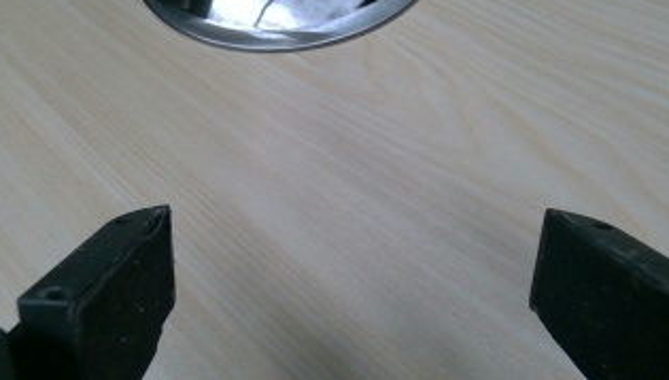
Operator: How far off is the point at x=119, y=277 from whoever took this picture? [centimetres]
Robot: 6.9 centimetres
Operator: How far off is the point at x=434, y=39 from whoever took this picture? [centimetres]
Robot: 19.1 centimetres
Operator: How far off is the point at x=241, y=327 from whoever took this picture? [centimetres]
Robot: 13.3 centimetres
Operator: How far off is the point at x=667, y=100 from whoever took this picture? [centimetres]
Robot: 17.4 centimetres
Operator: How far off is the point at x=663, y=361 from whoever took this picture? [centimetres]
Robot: 6.5 centimetres
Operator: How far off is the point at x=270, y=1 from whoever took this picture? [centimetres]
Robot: 19.8 centimetres
